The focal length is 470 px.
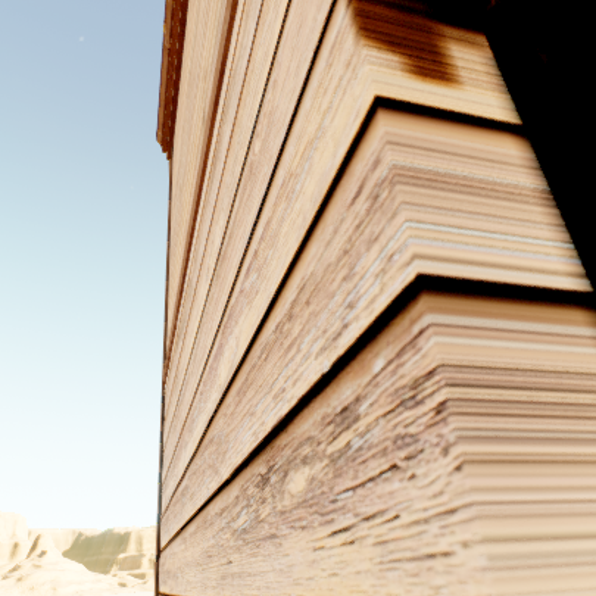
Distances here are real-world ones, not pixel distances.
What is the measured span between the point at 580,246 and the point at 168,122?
4.60m

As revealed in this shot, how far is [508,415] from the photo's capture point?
15.5 inches

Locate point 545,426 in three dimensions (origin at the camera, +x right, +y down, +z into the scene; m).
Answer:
(0.20, 0.11, 0.40)

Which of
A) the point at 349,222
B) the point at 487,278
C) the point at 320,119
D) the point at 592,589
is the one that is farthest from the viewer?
the point at 320,119

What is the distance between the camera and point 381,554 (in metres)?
0.45

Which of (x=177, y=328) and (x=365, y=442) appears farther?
(x=177, y=328)

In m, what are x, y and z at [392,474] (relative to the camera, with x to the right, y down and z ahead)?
(0.09, 0.17, 0.45)

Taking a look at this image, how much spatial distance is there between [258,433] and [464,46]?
2.35 ft

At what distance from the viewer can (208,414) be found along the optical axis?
1.58 metres

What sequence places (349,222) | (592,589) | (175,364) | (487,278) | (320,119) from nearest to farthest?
(592,589) < (487,278) < (349,222) < (320,119) < (175,364)

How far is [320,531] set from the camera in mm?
591

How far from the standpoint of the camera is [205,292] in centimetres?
191

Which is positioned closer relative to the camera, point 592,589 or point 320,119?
point 592,589

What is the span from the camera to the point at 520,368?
16.8 inches

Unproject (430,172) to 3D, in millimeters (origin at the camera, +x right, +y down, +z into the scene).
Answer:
(137, -128, 535)

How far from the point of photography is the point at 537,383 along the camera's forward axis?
1.39 ft

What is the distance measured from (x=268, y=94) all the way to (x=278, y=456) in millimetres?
787

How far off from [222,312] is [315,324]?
0.81 meters

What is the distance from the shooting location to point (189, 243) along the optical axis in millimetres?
2583

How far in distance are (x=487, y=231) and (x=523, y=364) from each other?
0.49 feet

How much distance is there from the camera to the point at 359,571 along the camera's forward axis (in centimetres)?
48

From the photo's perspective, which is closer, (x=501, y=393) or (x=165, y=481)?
(x=501, y=393)

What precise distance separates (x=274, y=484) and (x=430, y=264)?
517 millimetres
